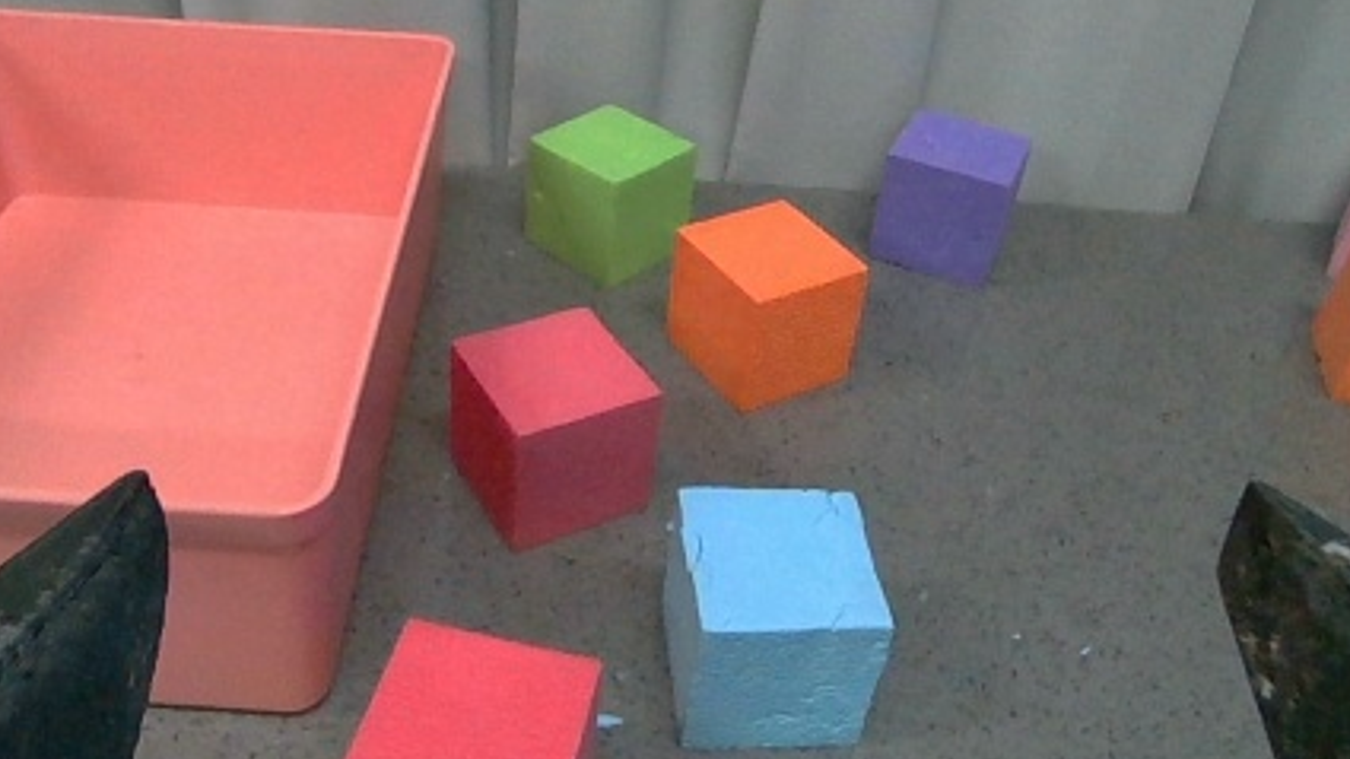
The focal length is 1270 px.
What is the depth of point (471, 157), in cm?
73.5
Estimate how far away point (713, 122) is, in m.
0.727
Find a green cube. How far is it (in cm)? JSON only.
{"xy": [611, 176], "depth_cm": 61.1}
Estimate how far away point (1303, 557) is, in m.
0.090
